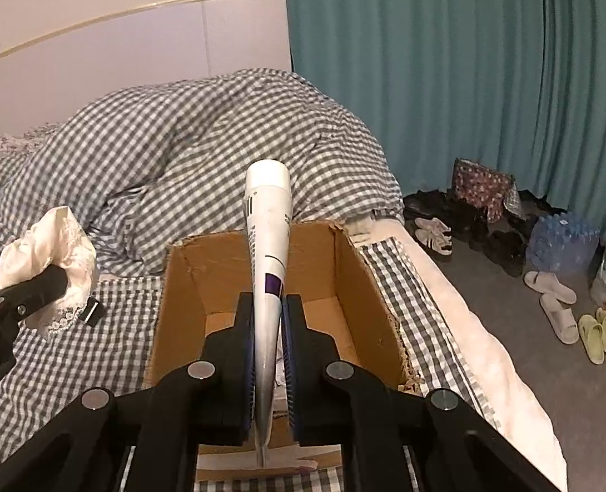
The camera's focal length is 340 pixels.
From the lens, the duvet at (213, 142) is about 59.3 centimetres away.
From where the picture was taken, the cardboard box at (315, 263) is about 48.7 centimetres away.
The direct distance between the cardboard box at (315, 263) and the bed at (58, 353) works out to 44.8 centimetres.
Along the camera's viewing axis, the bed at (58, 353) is 44.3 centimetres out.
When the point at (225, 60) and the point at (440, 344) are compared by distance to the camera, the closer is the point at (440, 344).
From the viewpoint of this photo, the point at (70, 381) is 40.2 centimetres away.
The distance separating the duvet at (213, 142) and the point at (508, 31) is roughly 177.1 centimetres.
